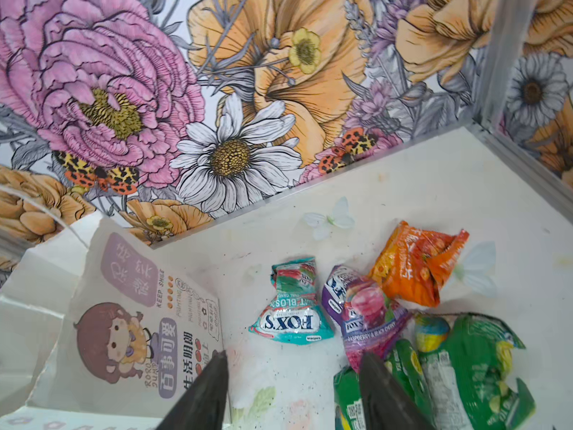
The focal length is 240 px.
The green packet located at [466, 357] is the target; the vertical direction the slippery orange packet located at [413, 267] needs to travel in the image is down.
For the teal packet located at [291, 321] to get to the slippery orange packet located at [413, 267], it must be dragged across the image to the right.
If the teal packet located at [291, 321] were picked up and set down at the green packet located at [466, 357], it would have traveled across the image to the right.
